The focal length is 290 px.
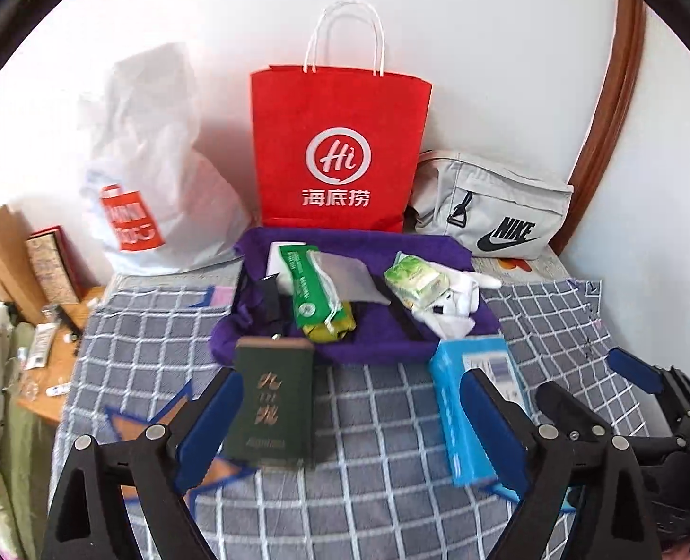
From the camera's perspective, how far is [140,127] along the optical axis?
0.733ft

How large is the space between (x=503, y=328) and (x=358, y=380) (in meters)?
0.238

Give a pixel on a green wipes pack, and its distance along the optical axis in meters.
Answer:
(304, 285), 0.339 meters

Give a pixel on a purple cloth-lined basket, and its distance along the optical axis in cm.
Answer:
[356,349], 30.9 cm

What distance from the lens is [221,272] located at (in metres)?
0.415

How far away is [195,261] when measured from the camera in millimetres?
382

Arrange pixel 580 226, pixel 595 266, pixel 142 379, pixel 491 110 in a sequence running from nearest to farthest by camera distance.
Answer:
pixel 142 379
pixel 491 110
pixel 595 266
pixel 580 226

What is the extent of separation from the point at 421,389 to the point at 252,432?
0.646ft

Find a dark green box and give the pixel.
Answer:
(274, 408)

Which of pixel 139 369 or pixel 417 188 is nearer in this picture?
pixel 139 369

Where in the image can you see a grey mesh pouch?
(352,280)

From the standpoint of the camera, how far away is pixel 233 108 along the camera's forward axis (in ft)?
1.281

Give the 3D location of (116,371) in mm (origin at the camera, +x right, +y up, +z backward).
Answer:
(-296, -114, -275)

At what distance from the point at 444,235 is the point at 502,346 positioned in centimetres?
23.3

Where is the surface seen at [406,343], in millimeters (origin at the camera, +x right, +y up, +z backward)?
(70, -71, -317)

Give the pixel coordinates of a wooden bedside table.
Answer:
(49,365)

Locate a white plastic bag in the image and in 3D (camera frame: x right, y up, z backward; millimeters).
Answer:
[153, 176], at (-216, 119, -262)

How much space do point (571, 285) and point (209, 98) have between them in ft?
2.504

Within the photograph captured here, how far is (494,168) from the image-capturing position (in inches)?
16.14

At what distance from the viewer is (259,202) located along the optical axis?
0.416m

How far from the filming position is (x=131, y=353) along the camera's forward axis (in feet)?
0.979

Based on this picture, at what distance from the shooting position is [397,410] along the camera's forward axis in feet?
0.966

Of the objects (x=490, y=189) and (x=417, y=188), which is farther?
(x=417, y=188)
